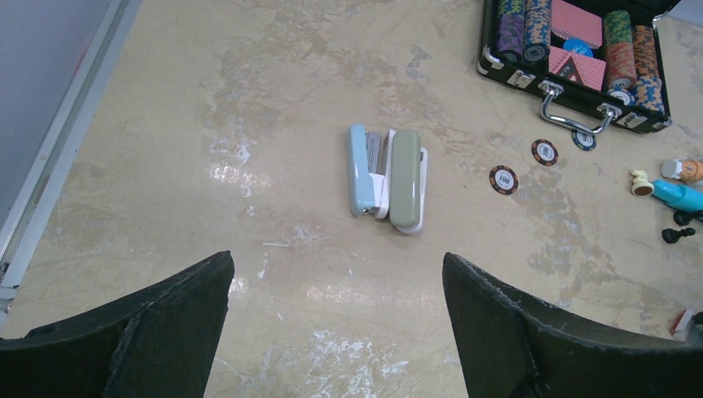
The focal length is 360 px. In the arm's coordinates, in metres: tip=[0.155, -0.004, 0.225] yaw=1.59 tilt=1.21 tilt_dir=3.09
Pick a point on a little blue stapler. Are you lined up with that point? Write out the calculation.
Little blue stapler: at (389, 161)
Going straight down, the gripper lands at: (300, 304)
Offset right in the image: about 0.084 m
Offset up in the image: about 0.149 m
Image right, in the arm's axes = (cos(yaw), sin(yaw)) = (cos(1.59), sin(1.59)) = (-0.019, 1.000)
Image up, in the arm's axes = (-sin(yaw), cos(yaw)) = (-1.000, -0.019)
Move = offset right * image right + offset up * image up = 0.084 * (-0.019, 1.000) + 0.149 * (-1.000, -0.019) = (-0.151, 0.081) m
Target = tip + move = (0.155, -0.004) + (-0.151, 0.081) = (0.004, 0.077) m
Distance to move = sqrt((-0.151)^2 + 0.081^2) = 0.171 m
Lined up (within 0.02 m)? 0.171 >= 0.02, so no
